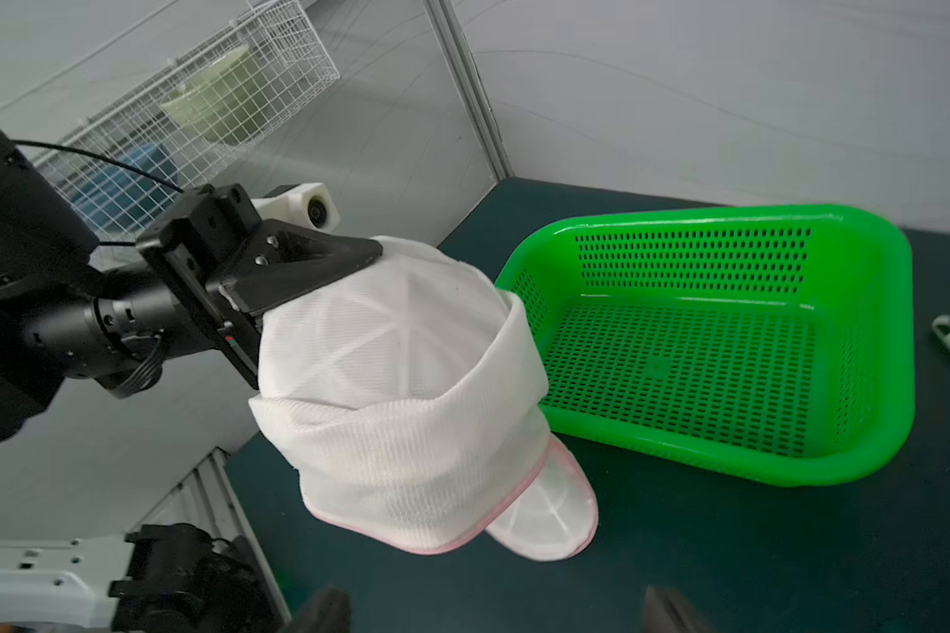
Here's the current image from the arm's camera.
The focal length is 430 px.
Prompt: If the basket at column 893, row 330 were picked up and set down at the bag at column 393, row 407, which way would it have moved across the image: left or right?
Response: left

Prompt: Quick one: is the bag at column 393, row 407 farther from the lens than the basket at column 893, row 330, or closer?
Response: closer

